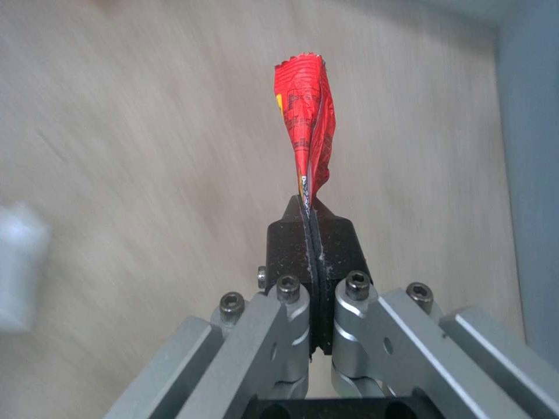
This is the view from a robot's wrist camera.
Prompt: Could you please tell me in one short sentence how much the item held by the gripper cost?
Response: I can't tell its cost from the photo.

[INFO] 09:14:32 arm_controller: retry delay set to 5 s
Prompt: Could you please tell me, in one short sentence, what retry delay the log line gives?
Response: The log line gives a retry delay of 5 s.

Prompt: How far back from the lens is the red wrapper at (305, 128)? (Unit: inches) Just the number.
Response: 5.1

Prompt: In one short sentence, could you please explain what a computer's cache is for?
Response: A cache keeps frequently used data close at hand so it can be accessed faster.

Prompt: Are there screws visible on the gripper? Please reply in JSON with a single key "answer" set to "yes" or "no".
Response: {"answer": "yes"}

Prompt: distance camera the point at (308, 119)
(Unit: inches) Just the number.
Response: 5.1

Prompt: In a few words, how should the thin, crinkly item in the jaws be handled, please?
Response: Grip gently to avoid tearing it.

